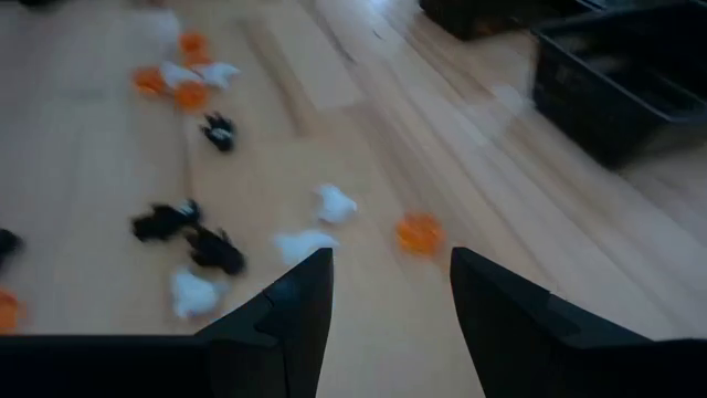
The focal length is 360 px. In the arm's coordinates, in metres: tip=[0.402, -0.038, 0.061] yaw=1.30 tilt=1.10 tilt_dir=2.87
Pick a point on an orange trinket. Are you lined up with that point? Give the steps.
Orange trinket: at (419, 233)
Where the gripper would land if it went straight down: (378, 345)
Offset right in the image ~ 0.023 m
Offset up in the image ~ 0.058 m
Image right, in the arm's axes = (cos(yaw), sin(yaw)) = (cos(1.30), sin(1.30)) = (0.267, 0.964)
Image up, in the arm's axes = (-sin(yaw), cos(yaw)) = (-0.964, 0.267)
Move = offset right * image right + offset up * image up = 0.023 * (0.267, 0.964) + 0.058 * (-0.964, 0.267) = (-0.050, 0.038) m
Target = tip + move = (0.402, -0.038) + (-0.050, 0.038) = (0.352, 0.000) m
Distance to move = sqrt((-0.050)**2 + 0.038**2) = 0.063 m
Lined up (within 0.02 m)? 0.063 >= 0.02, so no
